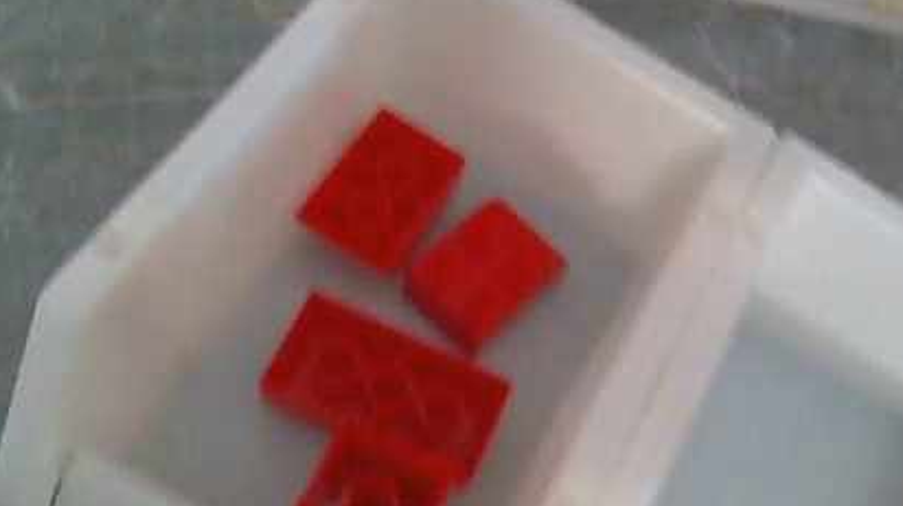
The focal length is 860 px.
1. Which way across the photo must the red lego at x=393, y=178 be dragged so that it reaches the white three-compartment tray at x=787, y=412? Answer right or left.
Right.
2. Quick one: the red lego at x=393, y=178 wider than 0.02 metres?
Yes.
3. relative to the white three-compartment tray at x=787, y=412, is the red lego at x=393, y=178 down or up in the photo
Up.
